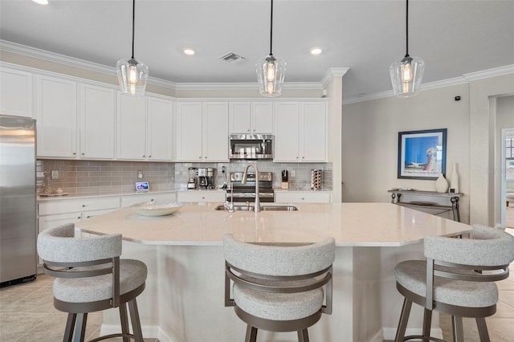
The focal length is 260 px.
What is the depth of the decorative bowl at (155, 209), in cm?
199.0
